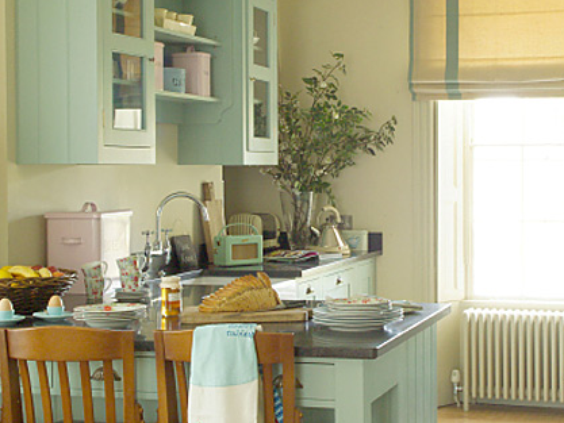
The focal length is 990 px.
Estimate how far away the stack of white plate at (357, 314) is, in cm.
290.6
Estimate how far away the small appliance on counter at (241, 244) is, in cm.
512.9
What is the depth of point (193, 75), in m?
4.79
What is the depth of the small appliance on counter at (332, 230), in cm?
569.1
